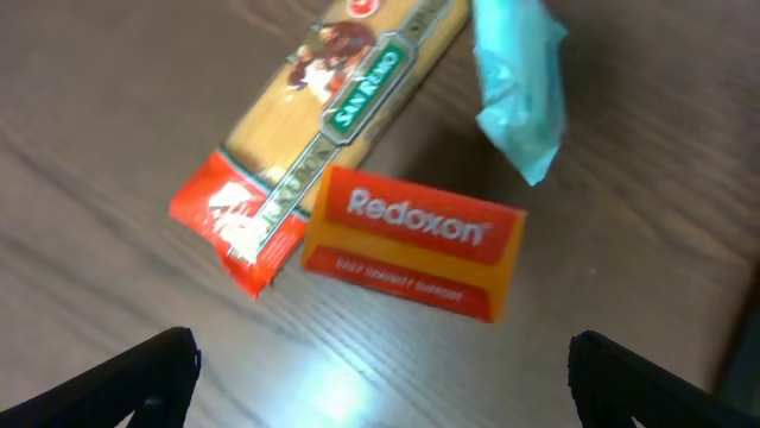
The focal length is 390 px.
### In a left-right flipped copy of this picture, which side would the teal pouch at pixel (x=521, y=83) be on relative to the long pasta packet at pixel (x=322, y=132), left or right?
Left.

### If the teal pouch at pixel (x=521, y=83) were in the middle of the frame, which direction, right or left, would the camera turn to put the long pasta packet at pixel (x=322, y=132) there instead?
Left.

